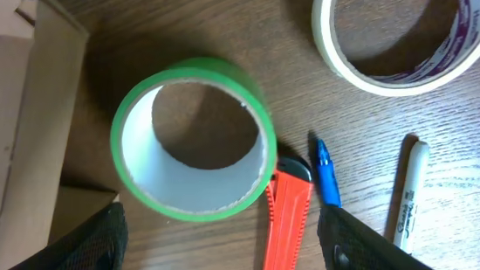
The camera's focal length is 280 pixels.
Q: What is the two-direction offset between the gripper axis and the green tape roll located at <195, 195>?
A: Shift 0.7 inches left and 2.0 inches down.
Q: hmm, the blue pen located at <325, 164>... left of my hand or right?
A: Right, judging by the image.
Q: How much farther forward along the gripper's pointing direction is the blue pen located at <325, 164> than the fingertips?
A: 3.5 inches from the fingertips.
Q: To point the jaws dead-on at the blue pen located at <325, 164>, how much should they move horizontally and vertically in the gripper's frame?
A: Move the gripper 2.7 inches right and 1.6 inches down.
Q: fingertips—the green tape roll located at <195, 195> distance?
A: Approximately 3.4 inches.
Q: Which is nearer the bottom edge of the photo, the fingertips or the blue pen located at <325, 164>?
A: The fingertips are nearer the bottom of the photo than the blue pen located at <325, 164>.
